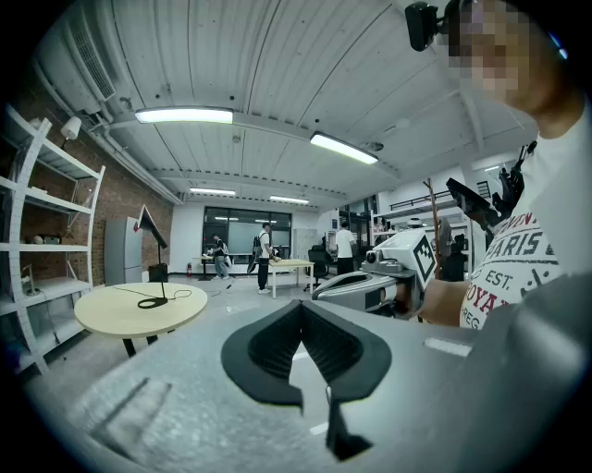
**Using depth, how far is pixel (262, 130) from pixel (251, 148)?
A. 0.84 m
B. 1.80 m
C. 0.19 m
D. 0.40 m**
A

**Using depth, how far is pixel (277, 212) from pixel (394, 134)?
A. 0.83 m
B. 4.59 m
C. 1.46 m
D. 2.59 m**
B

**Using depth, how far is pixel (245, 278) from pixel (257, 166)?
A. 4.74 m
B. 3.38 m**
B

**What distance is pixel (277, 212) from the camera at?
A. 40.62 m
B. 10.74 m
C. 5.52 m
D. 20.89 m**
C

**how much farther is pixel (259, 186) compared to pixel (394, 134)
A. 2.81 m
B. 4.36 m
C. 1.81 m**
C

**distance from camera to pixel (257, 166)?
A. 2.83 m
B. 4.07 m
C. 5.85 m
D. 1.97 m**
A

